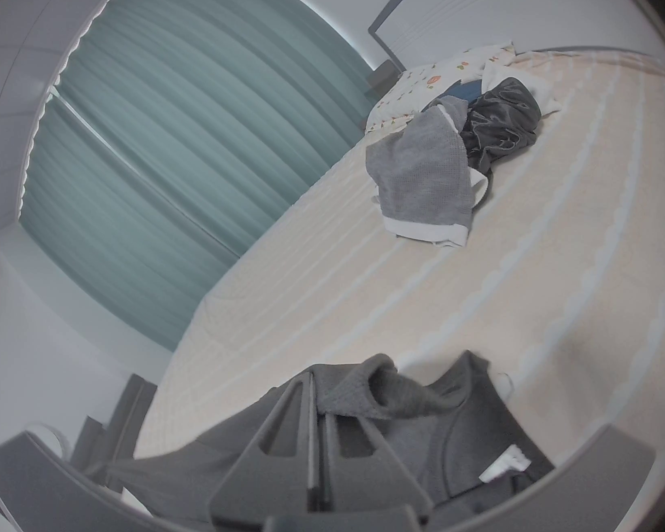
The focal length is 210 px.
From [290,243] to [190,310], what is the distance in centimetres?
166.1

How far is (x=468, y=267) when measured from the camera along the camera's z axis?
0.213 metres

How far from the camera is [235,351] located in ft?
1.496

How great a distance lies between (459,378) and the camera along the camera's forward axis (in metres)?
0.139

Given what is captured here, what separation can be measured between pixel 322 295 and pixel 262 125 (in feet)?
4.513

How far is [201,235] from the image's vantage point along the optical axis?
1423 mm

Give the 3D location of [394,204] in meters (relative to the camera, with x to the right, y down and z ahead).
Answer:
(0.093, -0.092, 0.303)

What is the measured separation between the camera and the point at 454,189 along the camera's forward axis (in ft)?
0.782

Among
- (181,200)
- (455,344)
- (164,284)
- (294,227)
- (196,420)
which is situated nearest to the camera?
(455,344)

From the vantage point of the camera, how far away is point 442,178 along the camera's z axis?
0.240m

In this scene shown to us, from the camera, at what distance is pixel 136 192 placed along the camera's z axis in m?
1.127

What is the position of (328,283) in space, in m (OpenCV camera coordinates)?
(-0.006, 0.032, 0.381)

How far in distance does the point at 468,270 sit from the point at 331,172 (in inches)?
36.68

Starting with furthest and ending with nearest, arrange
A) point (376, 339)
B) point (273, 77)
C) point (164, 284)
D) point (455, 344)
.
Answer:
point (164, 284) → point (273, 77) → point (376, 339) → point (455, 344)

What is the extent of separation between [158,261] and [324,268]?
1.747 m

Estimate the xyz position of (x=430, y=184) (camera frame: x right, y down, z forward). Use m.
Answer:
(0.128, -0.104, 0.251)

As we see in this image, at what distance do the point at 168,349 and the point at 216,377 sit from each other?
7.284 ft

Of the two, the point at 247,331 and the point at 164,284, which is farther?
the point at 164,284

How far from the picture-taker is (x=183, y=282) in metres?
1.552

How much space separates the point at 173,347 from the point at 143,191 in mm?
1708

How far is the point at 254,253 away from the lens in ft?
3.380

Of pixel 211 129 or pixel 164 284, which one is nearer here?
pixel 211 129

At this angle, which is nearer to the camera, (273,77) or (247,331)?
(247,331)
